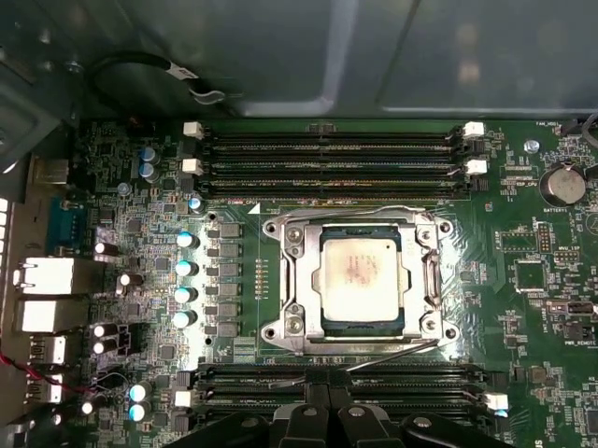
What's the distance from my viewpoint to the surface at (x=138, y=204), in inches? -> From where the picture was taken, the surface at (x=138, y=204) is about 8.0 in away.
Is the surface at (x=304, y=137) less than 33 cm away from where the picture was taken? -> Yes
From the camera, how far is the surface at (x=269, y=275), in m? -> In this image, the depth of the surface at (x=269, y=275) is roughly 0.197 m.
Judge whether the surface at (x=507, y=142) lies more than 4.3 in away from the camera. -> Yes
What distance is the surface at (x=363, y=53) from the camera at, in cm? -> From where the picture was taken, the surface at (x=363, y=53) is about 15.4 cm away.
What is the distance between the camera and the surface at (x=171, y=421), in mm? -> The distance from the camera to the surface at (x=171, y=421) is 173 mm.
